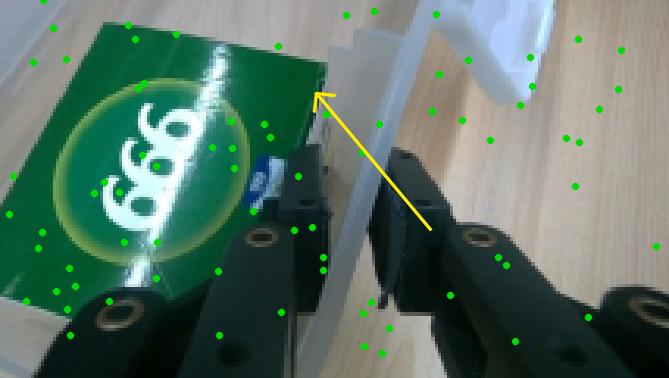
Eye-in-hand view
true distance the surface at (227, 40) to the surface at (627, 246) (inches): 9
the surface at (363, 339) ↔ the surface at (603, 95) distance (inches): 7
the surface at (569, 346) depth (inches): 2
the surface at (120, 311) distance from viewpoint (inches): 2
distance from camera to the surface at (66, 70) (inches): 8
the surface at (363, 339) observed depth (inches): 6
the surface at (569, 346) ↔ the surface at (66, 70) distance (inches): 10
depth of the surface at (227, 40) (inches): 9
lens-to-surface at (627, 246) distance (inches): 7
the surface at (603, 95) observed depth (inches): 8
